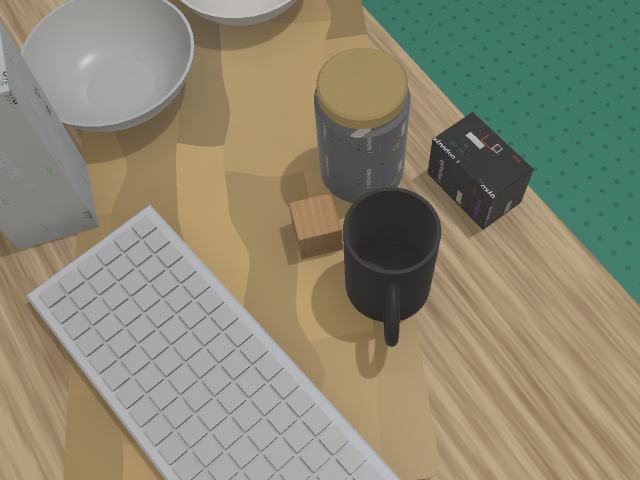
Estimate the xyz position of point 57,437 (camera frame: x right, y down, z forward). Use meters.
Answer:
(-0.207, 0.156, 0.591)

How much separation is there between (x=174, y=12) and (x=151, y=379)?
0.354m

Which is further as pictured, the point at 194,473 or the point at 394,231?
the point at 394,231

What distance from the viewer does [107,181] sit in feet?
2.281

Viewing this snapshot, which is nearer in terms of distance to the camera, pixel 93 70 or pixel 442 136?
pixel 442 136

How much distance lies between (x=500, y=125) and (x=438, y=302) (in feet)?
3.165

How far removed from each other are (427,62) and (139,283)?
1.117 meters

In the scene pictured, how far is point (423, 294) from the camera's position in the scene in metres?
0.596

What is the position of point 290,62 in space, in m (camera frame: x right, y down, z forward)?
(-0.029, -0.177, 0.749)

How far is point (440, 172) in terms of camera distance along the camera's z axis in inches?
25.97

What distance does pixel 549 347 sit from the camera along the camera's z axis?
60.5cm

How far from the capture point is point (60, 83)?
2.402ft

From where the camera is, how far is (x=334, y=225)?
621mm

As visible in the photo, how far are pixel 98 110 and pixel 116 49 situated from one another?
7.4 centimetres

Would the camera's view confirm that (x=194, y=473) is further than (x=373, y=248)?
No

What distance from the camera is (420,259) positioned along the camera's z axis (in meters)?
0.635

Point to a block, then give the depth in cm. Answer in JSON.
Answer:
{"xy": [316, 226], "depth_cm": 62.1}

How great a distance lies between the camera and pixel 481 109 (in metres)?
1.531

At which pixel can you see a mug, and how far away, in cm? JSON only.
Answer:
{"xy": [390, 244], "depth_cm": 64.5}
